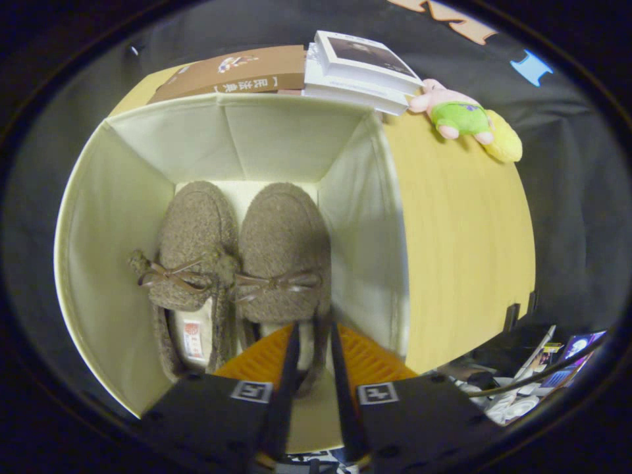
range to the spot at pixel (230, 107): 113 mm
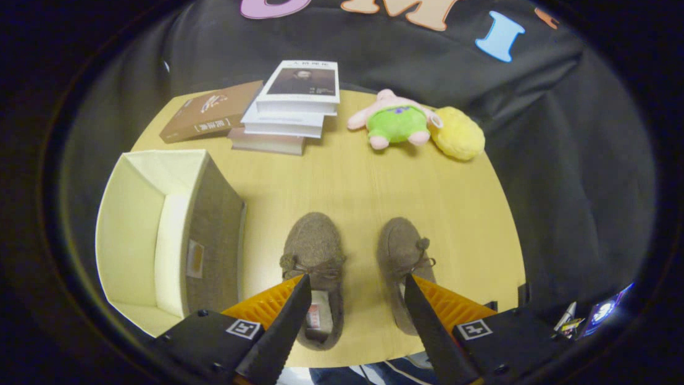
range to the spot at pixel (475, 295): 301 mm
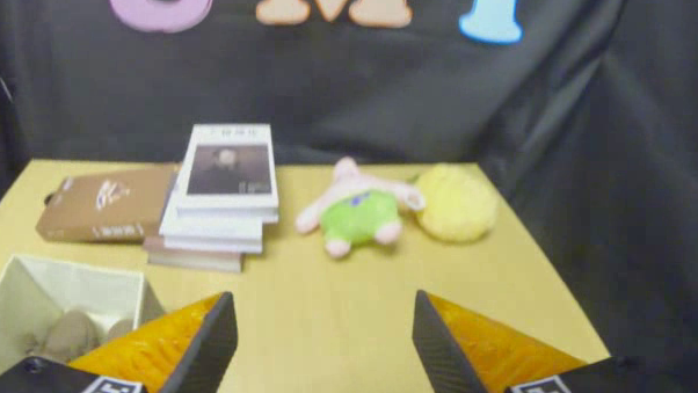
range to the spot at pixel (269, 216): 609 mm
